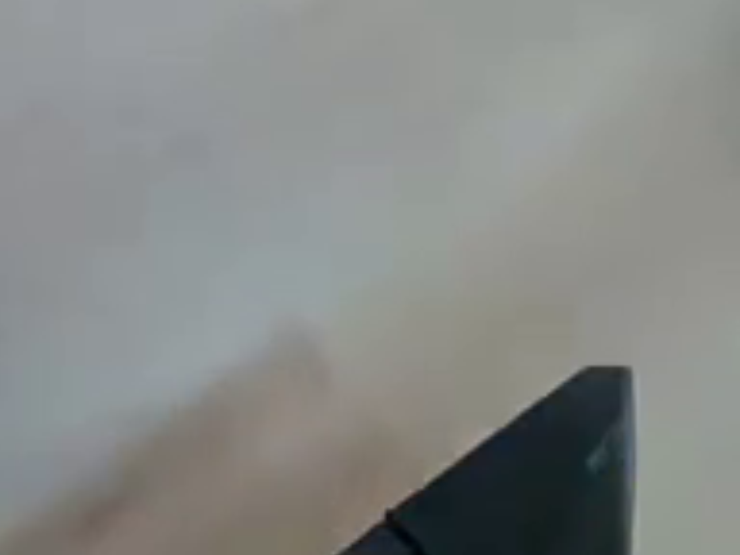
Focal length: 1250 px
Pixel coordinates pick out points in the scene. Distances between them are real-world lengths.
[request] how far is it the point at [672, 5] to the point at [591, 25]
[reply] 2.0 centimeters
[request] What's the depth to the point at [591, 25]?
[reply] 24.1 centimeters
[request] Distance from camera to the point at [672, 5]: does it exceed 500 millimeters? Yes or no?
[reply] no
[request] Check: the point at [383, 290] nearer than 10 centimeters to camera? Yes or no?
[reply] no
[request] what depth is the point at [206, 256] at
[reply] 21.2 centimeters
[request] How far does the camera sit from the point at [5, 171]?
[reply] 20.5 centimeters
